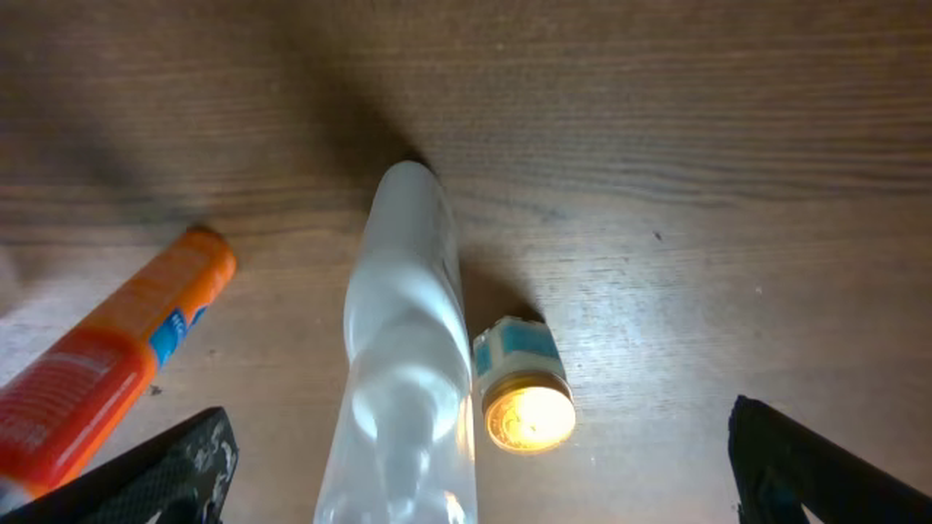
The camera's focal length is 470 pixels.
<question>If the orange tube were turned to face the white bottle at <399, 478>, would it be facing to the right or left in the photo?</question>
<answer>Right</answer>
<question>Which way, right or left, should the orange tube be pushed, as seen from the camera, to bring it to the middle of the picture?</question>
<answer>Right</answer>
